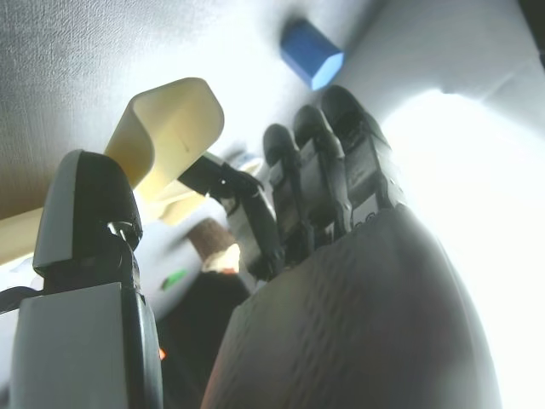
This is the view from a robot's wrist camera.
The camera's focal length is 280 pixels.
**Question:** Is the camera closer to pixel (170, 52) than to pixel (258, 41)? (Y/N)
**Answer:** Y.

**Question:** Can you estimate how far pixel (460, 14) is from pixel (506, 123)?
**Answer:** 9.7 centimeters

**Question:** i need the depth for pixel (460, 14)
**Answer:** Roughly 22.4 centimeters from the viewpoint.

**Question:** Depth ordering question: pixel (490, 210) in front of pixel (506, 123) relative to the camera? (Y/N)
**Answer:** N.

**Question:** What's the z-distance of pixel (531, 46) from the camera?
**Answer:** About 20.4 centimeters.

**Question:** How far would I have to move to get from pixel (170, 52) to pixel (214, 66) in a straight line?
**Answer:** About 3.4 centimeters, straight-line.

